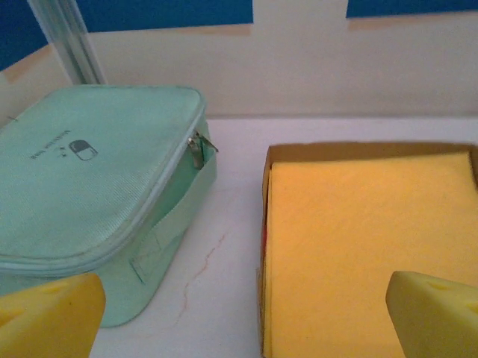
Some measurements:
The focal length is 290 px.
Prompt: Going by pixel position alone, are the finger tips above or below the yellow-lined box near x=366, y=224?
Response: In the photo, the finger tips are below the yellow-lined box near x=366, y=224.

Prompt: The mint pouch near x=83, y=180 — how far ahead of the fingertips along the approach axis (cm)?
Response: Approx. 15.4 centimetres.

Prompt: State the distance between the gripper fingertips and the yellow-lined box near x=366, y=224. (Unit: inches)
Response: It measures 8.3 inches.

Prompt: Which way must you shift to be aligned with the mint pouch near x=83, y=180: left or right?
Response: Pretty sure it's left.

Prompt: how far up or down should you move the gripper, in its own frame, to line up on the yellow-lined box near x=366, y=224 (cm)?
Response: Shift 8.3 centimetres down.

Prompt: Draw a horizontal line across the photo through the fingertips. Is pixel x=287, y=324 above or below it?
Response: Pixel x=287, y=324 appears below the fingertips in the photo.

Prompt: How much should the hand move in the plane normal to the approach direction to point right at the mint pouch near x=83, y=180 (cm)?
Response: Go 13.6 centimetres left and 3.7 centimetres down.

